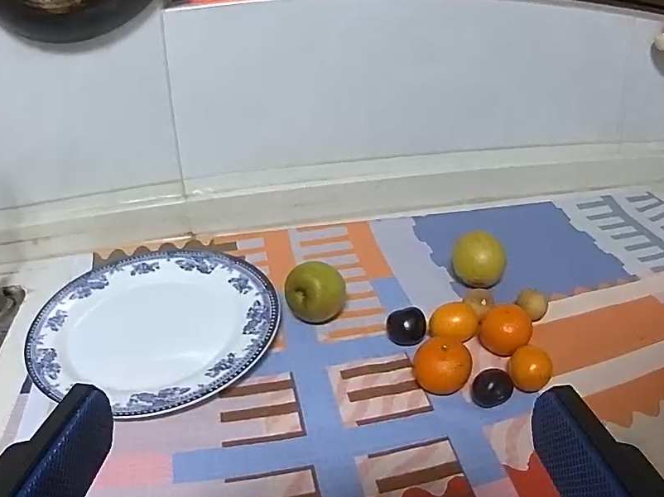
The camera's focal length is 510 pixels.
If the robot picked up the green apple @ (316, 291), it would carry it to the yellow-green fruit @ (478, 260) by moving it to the right in the frame.
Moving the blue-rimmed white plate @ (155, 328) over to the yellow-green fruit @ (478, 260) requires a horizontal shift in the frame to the right.
